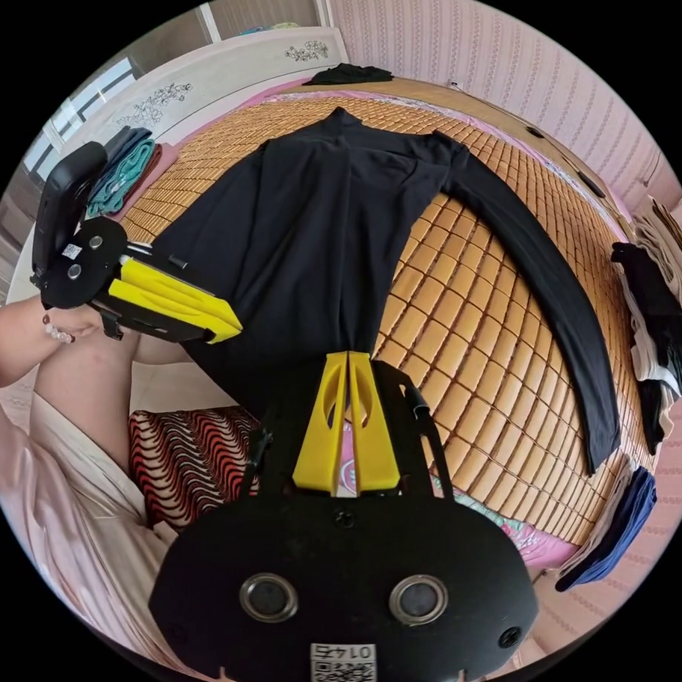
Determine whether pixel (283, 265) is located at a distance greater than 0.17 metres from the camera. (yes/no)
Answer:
Yes
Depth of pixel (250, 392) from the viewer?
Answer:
It's 0.196 metres away.
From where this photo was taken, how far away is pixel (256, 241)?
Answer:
Estimated at 0.235 metres.
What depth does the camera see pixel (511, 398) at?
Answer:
0.160 metres or so.
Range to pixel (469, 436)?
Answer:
I'd estimate 0.157 metres.
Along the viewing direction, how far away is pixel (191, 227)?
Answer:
Somewhere near 0.264 metres.
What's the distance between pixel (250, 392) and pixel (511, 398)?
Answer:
0.260 metres or so.
